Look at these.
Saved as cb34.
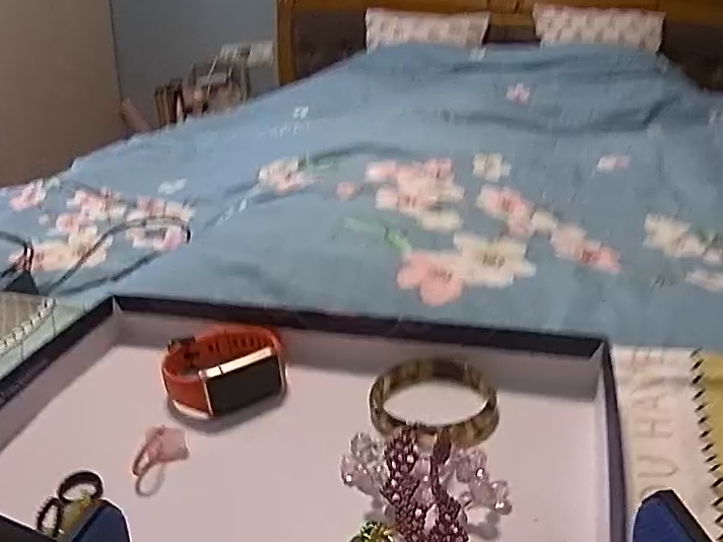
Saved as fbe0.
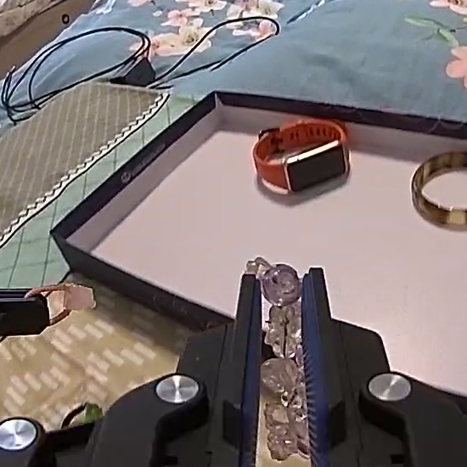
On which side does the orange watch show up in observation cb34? Left
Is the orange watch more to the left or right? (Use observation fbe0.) Right
